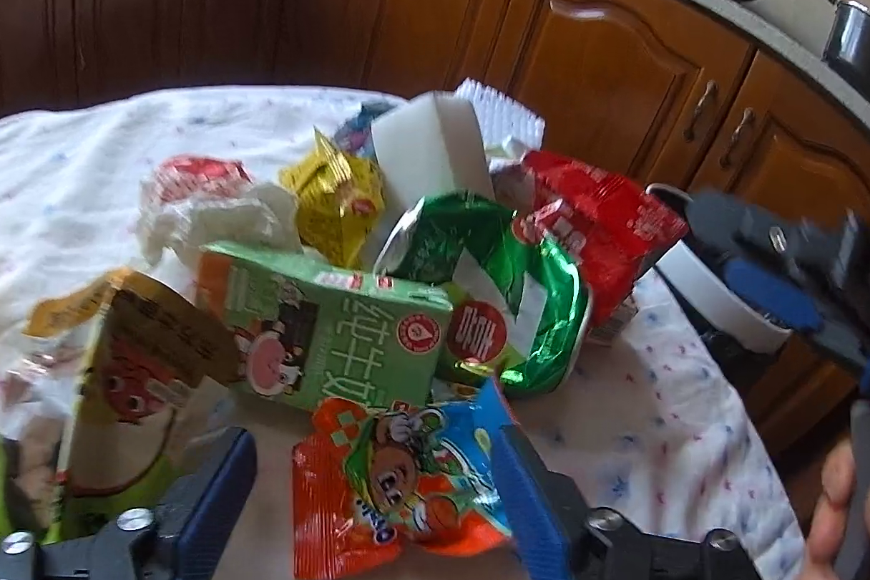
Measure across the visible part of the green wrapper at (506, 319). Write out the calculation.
Actual size ≈ 8.6 cm
Edges: (434, 197), (548, 390)
Size in the image = √((548 − 434)² + (390 − 197)²) = 224 px
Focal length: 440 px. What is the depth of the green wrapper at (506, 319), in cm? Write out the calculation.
Depth = focal length × actual size ÷ size in the image = 440 × 8.6 ÷ 224 = 16.9 cm
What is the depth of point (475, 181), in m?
0.186
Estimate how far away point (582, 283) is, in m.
0.154
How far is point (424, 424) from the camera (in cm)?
12.5
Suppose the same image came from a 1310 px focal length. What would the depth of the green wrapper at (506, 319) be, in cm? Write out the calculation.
Depth = focal length × actual size ÷ size in the image = 1310 × 8.6 ÷ 224 = 50.3 cm
